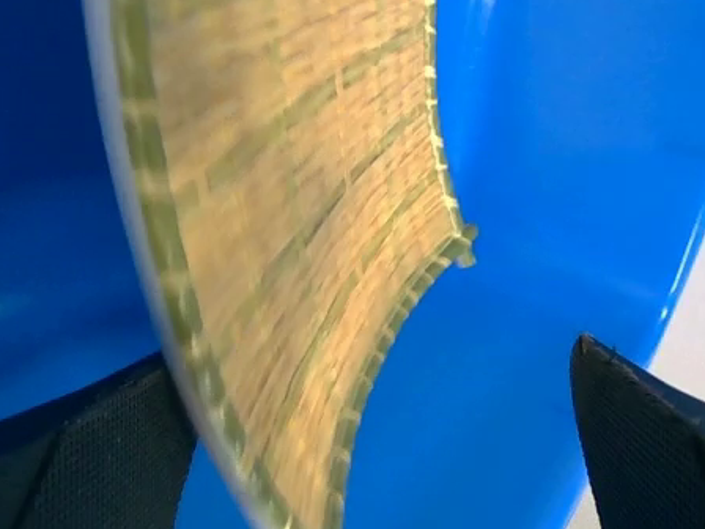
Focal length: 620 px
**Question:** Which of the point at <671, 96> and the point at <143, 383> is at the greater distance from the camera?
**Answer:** The point at <671, 96>.

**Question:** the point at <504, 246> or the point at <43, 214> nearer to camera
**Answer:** The point at <43, 214>.

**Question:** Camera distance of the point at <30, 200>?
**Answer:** 6.5 inches.

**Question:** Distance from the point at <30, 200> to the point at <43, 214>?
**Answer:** 0.2 inches.

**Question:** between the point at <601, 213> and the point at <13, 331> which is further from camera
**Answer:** The point at <601, 213>.

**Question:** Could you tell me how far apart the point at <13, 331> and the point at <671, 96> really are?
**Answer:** 11.3 inches.

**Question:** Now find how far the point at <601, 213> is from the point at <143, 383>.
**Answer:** 10.9 inches.

